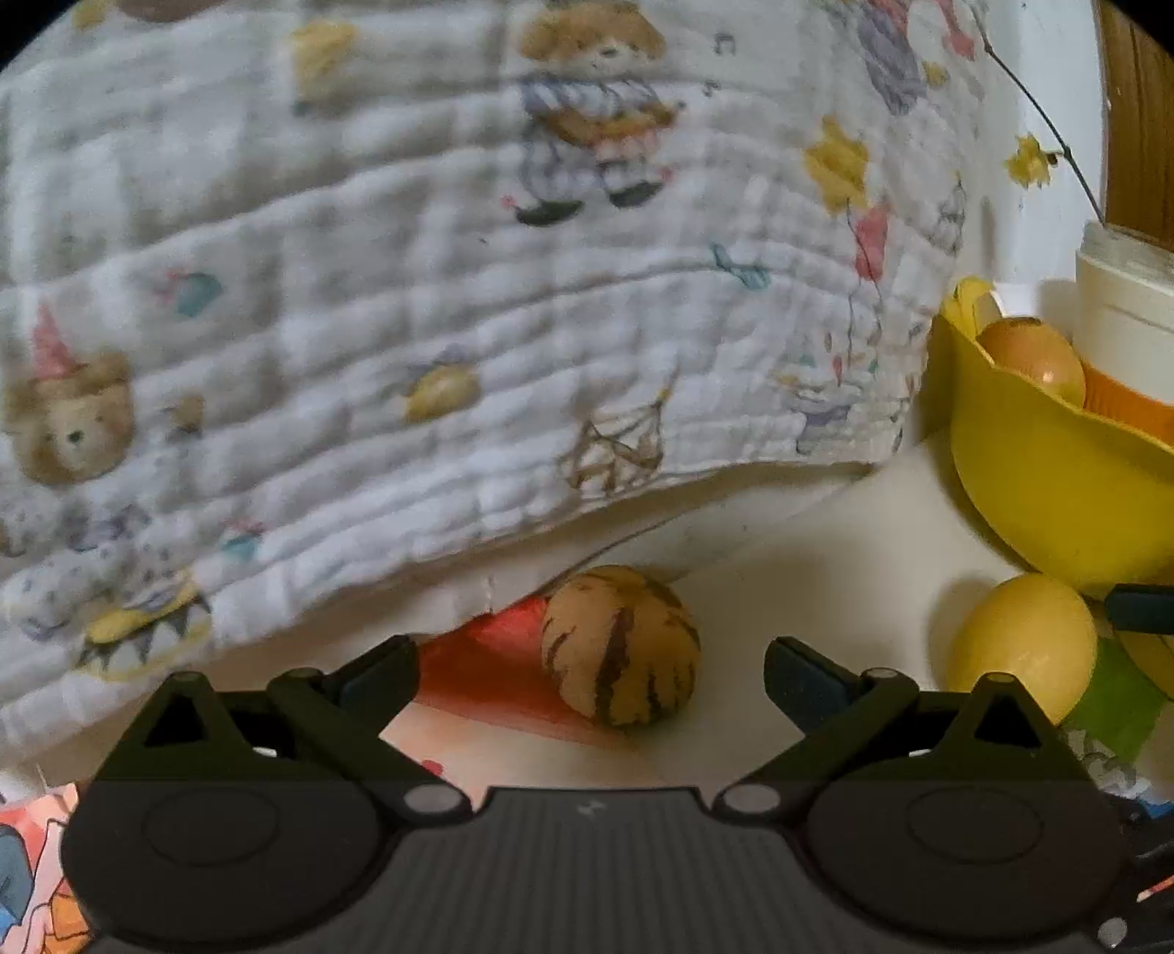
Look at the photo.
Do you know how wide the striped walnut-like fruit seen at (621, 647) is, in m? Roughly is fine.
0.05 m
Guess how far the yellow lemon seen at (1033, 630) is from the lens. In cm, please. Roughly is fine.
13 cm
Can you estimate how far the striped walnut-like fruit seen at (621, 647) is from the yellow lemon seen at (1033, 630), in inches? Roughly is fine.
5 in
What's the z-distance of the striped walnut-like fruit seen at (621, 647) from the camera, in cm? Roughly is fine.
15 cm
